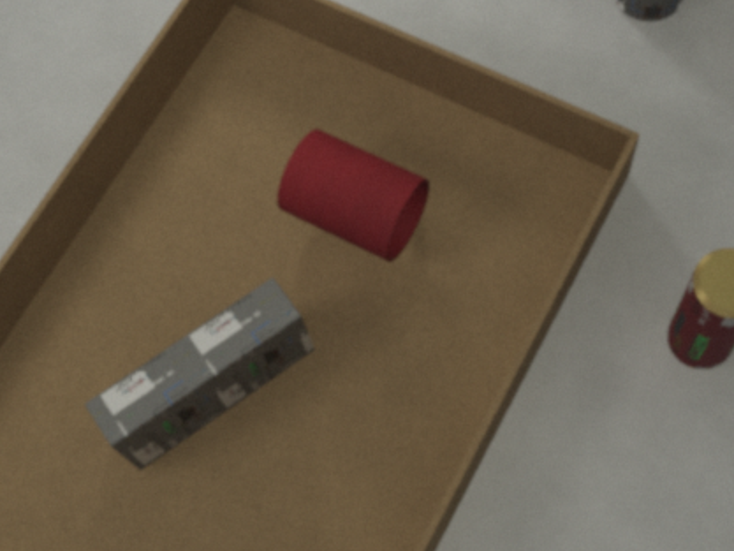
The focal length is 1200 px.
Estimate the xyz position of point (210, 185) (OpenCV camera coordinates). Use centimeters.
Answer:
(-13.5, -7.8, 104.7)

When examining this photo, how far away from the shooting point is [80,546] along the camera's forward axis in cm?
94.3

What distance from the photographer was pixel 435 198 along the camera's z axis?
1025 mm

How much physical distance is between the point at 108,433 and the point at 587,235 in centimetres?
38.8

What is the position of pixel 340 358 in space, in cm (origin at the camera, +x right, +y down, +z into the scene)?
(-2.1, 6.7, 98.0)

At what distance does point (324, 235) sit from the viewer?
1.021m

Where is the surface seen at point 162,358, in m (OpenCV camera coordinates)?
(-0.151, 0.061, 0.903)

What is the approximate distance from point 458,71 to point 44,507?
1.588 feet

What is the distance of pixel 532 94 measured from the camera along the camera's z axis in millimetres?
973

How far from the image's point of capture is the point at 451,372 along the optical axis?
3.177 ft

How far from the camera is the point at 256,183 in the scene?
1.044 metres

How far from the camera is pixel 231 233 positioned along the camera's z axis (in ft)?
3.375

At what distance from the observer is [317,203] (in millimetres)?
943

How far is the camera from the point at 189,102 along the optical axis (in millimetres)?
1078
